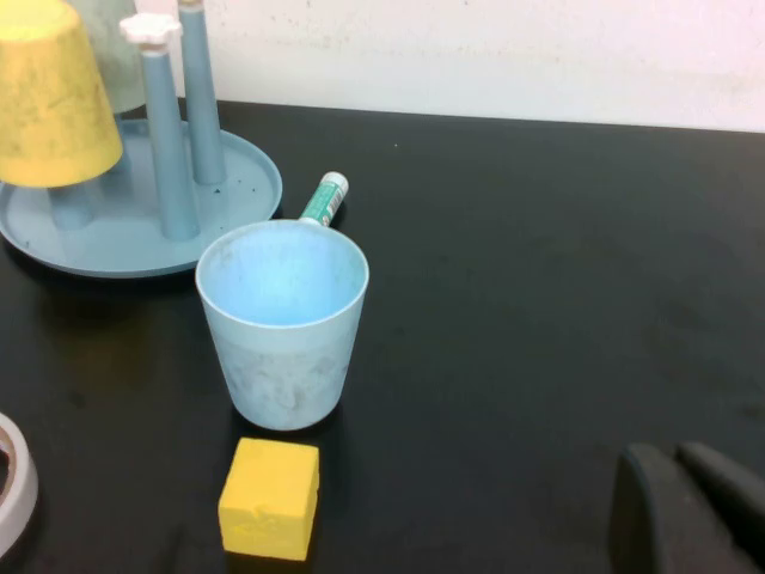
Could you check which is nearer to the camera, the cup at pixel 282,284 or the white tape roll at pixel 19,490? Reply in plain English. Looking at the cup at pixel 282,284 and the white tape roll at pixel 19,490, the camera sits closer to the white tape roll.
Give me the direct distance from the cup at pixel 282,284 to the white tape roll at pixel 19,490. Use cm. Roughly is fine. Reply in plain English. Between the cup at pixel 282,284 and the white tape roll at pixel 19,490, the distance is 15 centimeters.
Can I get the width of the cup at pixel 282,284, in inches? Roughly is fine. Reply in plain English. To grasp the cup at pixel 282,284, the gripper must open about 3 inches.
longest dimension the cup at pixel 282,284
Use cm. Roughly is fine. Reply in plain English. The estimate for the length of the cup at pixel 282,284 is 10 centimeters.
